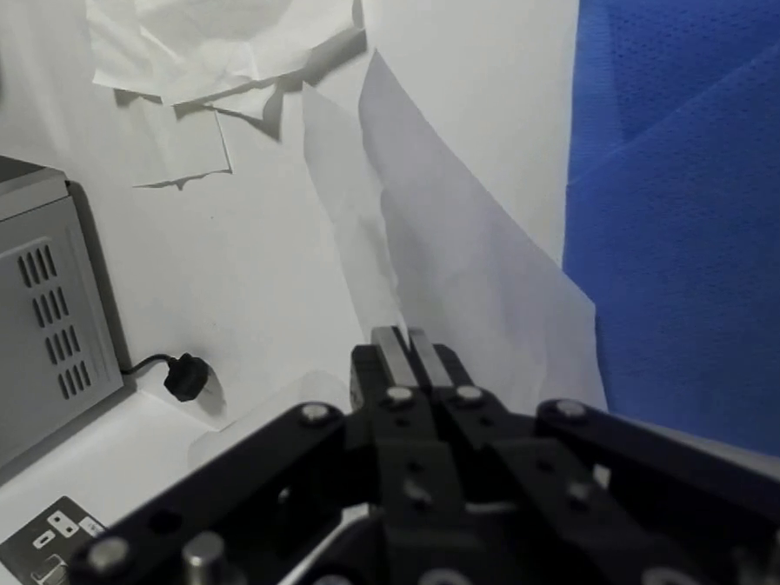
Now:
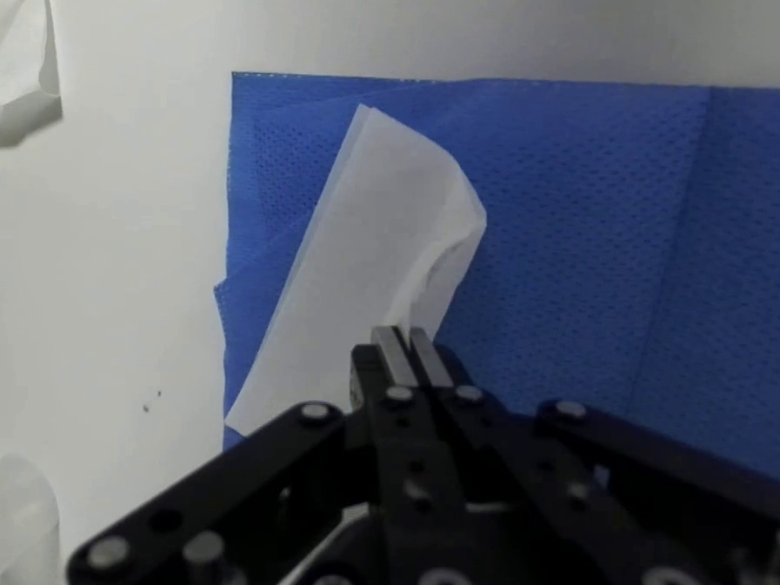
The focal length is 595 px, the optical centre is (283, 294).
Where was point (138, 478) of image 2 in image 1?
hidden
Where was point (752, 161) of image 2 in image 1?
out of view
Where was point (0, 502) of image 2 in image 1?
hidden
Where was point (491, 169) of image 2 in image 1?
out of view
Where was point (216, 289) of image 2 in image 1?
[567, 188]
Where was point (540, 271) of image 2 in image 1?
out of view
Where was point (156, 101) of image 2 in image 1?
[484, 12]
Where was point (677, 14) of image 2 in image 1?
out of view
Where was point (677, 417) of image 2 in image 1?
out of view
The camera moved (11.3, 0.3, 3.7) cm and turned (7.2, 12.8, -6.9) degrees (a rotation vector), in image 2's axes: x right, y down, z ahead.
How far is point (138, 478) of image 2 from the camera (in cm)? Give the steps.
Same point in image 1: hidden, so can't triangulate
Estimated depth ~ 40.0 cm
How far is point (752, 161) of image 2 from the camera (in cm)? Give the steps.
Same point in image 1: out of view, so can't triangulate
Estimated depth ~ 19.0 cm
